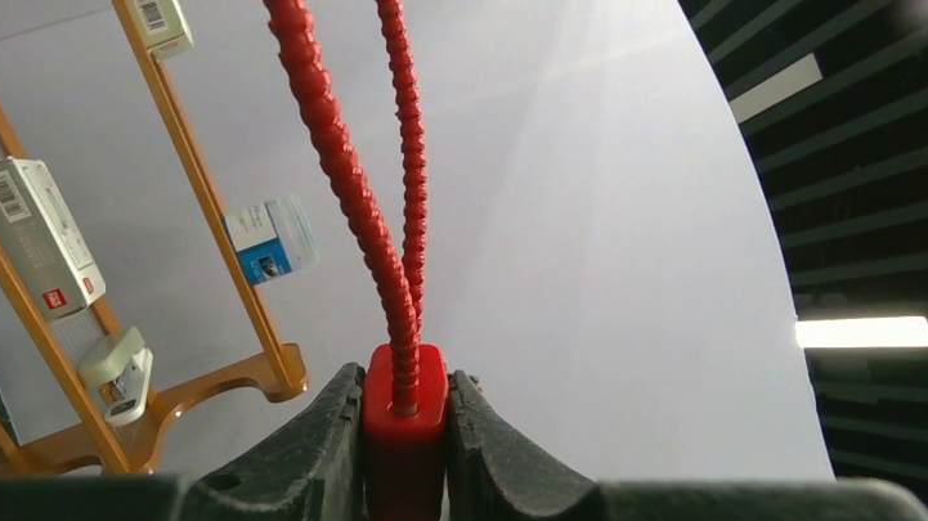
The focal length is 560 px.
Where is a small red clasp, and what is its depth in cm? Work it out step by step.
Location: (403, 438)
Endpoints: (364, 437), (443, 437)
Apparent size = 443 - 364 = 79 px
Physical size ≈ 1.6 cm
Depth = focal length · physical size / apparent size = 560 · 1.6 / 79 = 11.3 cm
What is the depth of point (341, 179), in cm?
8.1
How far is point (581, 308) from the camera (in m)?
0.718
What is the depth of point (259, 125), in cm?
69.9
